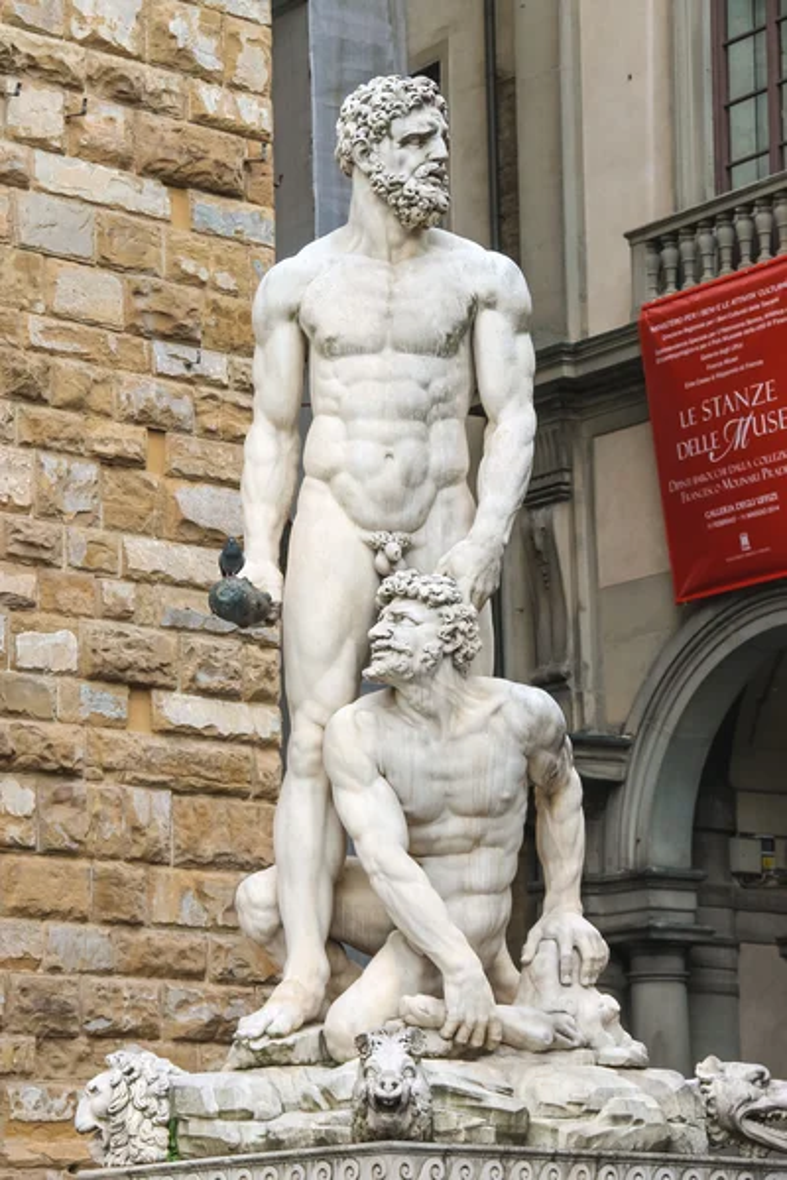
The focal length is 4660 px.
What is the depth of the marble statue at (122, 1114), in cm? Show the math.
Edges: (129, 1047), (129, 1165)
True size ≈ 30.7 cm
Apparent size = 1165 - 1047 = 118 px
Distance from the camera = focal length * true size / apparent size = 4660 * 30.7 / 118 = 1212.4 cm
